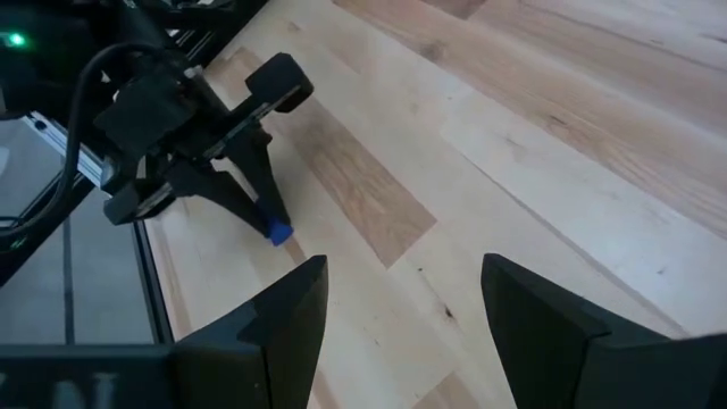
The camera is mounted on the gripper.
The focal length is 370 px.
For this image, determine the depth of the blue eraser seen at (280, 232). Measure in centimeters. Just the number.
30.2

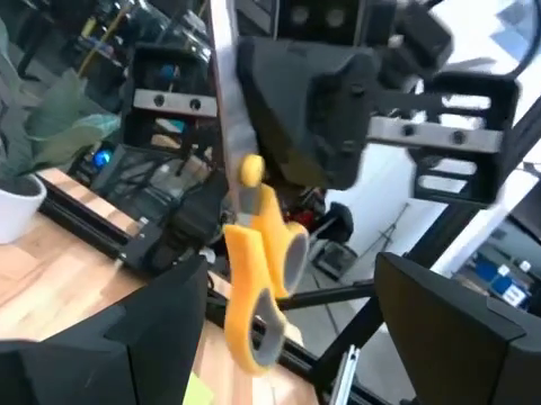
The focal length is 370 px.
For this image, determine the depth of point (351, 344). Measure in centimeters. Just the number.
66.3

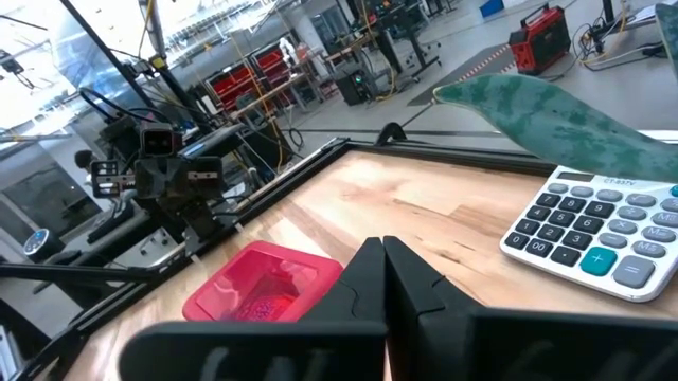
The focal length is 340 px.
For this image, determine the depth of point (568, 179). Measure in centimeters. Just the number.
32.7

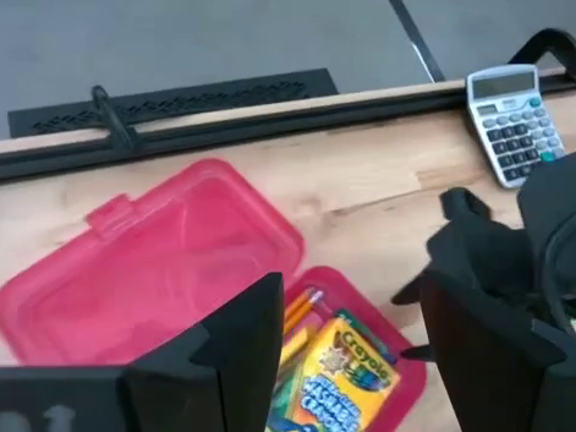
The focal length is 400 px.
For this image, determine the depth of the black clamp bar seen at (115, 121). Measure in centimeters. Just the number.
37.6

